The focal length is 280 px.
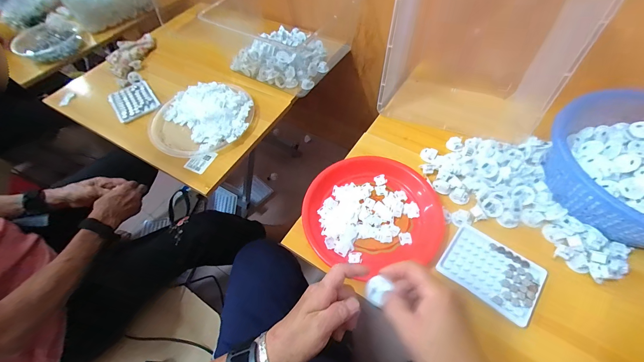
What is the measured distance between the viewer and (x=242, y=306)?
1.894 feet

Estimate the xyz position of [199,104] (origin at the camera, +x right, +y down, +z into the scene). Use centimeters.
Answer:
(-28.6, -17.9, 64.8)

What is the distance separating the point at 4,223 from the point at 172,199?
547 millimetres

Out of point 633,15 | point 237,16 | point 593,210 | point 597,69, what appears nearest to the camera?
point 593,210

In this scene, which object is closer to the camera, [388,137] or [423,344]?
[423,344]

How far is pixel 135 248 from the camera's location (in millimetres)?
563

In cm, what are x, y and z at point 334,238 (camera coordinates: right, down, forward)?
(2.2, 9.7, 46.6)

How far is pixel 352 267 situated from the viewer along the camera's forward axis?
0.34 metres

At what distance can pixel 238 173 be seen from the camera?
3.155 ft

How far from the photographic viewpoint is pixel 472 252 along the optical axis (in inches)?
17.28

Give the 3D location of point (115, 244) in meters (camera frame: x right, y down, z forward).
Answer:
(-0.406, 0.126, 0.545)

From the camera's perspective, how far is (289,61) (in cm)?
72.0

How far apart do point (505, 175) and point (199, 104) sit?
2.148 feet

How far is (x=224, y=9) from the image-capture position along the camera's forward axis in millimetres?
739

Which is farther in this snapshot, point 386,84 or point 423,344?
point 386,84

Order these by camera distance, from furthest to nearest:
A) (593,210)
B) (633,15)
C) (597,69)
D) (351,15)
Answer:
(351,15) → (597,69) → (633,15) → (593,210)

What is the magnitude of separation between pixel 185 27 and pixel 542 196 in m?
1.13

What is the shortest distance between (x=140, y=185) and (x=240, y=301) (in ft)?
1.17

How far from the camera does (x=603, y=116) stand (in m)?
0.50

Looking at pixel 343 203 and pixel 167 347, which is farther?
pixel 167 347

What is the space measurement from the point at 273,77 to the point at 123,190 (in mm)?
433

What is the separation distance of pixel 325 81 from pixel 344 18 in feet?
1.13

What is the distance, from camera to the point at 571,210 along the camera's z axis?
0.44 metres
